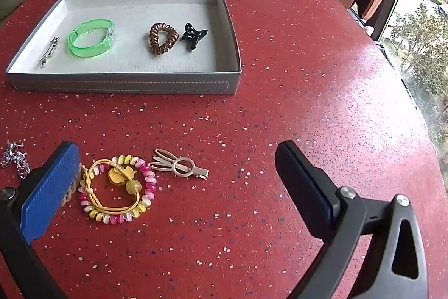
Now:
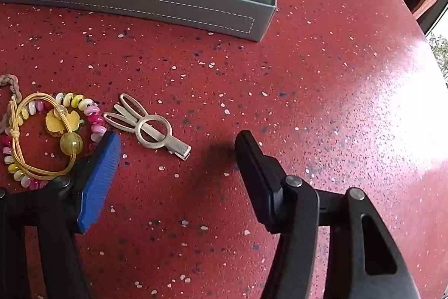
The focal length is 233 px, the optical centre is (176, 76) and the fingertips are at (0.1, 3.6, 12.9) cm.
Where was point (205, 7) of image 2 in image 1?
[195, 81]
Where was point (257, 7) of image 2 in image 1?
[230, 74]
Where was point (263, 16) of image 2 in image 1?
[234, 79]
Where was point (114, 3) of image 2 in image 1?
[129, 87]
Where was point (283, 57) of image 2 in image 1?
[252, 100]
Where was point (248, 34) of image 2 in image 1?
[226, 91]
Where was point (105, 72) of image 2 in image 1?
[139, 137]
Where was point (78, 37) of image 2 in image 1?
[109, 115]
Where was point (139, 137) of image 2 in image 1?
[175, 172]
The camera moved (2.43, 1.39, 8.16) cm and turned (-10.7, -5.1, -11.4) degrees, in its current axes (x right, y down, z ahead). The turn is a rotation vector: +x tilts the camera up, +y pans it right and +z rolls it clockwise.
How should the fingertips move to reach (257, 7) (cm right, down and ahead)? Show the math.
In image 1: (230, 74)
Lens distortion: too large to triangulate
Depth by eye ≈ 14.1 cm
Right of the camera ≈ 5.3 cm
Down from the camera ≈ -4.6 cm
From the fingertips = (right, down, depth) - fingertips = (5.3, -4.6, 14.1) - (0.1, 3.6, 12.9) = (5.2, -8.2, 1.2) cm
If I closed now, would that point be between the fingertips? no
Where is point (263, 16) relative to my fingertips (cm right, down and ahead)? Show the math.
In image 1: (234, 79)
Lens distortion: too large to triangulate
Depth by eye ≈ 14.6 cm
Right of the camera ≈ 5.9 cm
Down from the camera ≈ -4.1 cm
From the fingertips = (right, down, depth) - fingertips = (5.9, -4.1, 14.6) - (0.1, 3.6, 12.9) = (5.8, -7.7, 1.7) cm
If I closed now, would that point be between the fingertips? no
